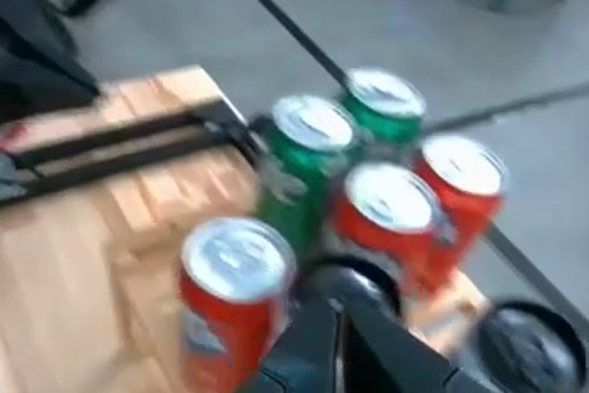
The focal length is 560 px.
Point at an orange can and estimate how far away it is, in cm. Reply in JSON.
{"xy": [380, 230], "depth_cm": 32.1}
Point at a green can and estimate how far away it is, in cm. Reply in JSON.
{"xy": [385, 102], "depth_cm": 39.6}
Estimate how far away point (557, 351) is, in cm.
24.0
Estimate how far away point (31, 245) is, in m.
0.62
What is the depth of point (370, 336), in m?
0.09
